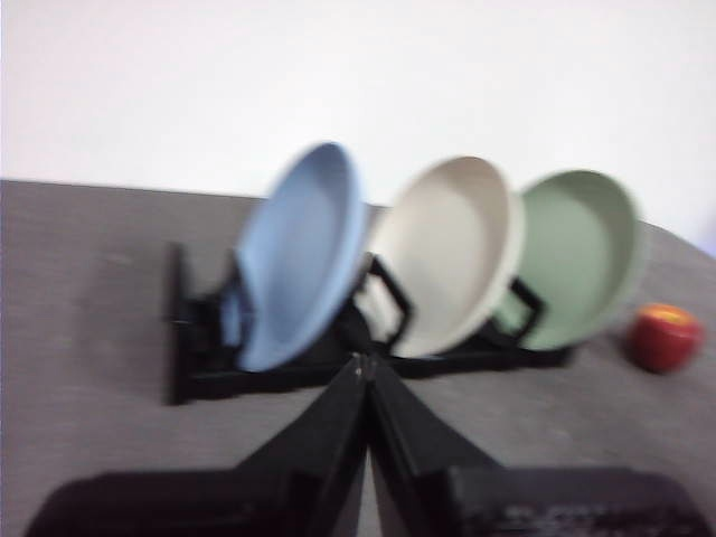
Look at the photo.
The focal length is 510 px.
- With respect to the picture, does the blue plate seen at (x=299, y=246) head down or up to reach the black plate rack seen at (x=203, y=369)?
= down
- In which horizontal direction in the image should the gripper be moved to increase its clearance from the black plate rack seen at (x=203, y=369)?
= right
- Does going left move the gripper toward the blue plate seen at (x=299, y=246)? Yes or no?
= yes
